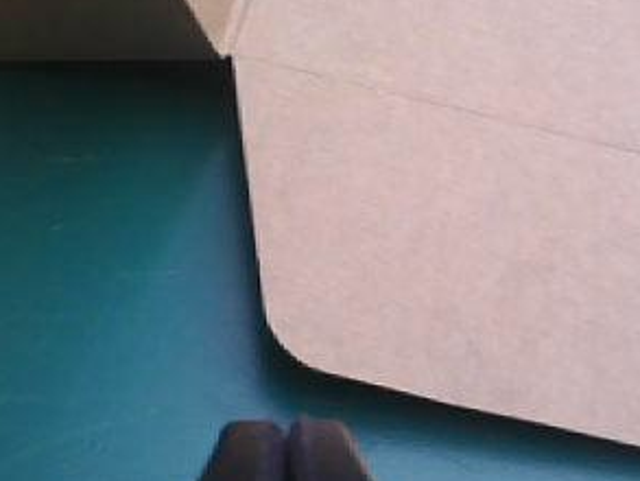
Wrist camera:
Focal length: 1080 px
<question>What's the depth of the spot at pixel (217, 217) in this frame? Measure in inches.</question>
<answer>12.5 in.</answer>
<question>What's the distance to the spot at pixel (245, 259) from the camera position? Measure in inches.</question>
<answer>12.2 in.</answer>
<question>Could you estimate how far the spot at pixel (182, 385) is from the camera? Measure in inches.</question>
<answer>11.3 in.</answer>
<question>what is distance of the spot at pixel (153, 180) to the camera
Measure in inches.</question>
<answer>12.7 in.</answer>
<question>Along the viewing direction, how far away is the spot at pixel (20, 296)? Measure in inches.</question>
<answer>11.7 in.</answer>
